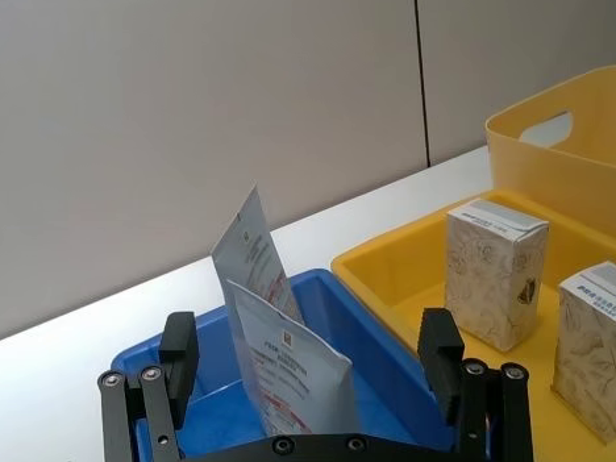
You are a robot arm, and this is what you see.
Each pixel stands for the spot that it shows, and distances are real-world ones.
**Question:** How far is point (x=274, y=279) located from point (x=299, y=62)? Round it. Reply in plain English.
**Answer:** The 3D distance between point (x=274, y=279) and point (x=299, y=62) comes to 13 in.

**Question:** How far is point (x=123, y=292) located from point (x=420, y=1)? Round it. Reply in plain English.
**Answer:** The 3D distance between point (x=123, y=292) and point (x=420, y=1) comes to 18 in.

**Question:** How far is point (x=516, y=246) located from point (x=113, y=23)? Round it. Reply in plain English.
**Answer:** The 3D distance between point (x=516, y=246) and point (x=113, y=23) comes to 15 in.

**Question:** Quick one: depth of point (x=496, y=105)? Round it. Reply in plain English.
**Answer:** The camera sees point (x=496, y=105) at a depth of 28 in.

**Question:** Range to point (x=123, y=292)? Round it. Reply in plain English.
**Answer:** The depth of point (x=123, y=292) is 22 in.

**Question:** How far off is point (x=274, y=279) from whoever took this picture? Round it. Reply in plain English.
**Answer:** In this image, the depth of point (x=274, y=279) is roughly 11 in.

